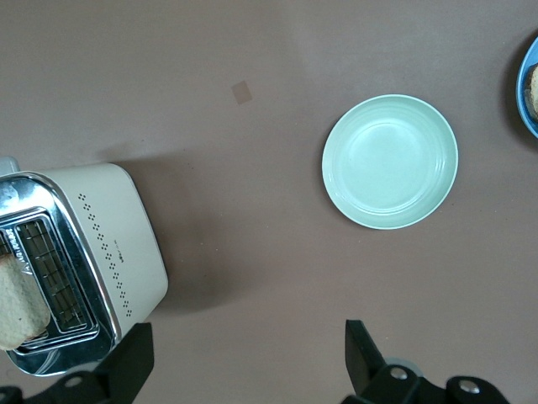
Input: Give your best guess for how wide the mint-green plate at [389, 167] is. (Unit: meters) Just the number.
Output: 0.200
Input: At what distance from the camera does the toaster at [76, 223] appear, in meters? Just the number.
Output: 0.368
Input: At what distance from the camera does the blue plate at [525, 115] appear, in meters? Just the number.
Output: 0.463
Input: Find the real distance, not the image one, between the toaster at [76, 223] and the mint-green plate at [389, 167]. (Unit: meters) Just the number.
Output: 0.432
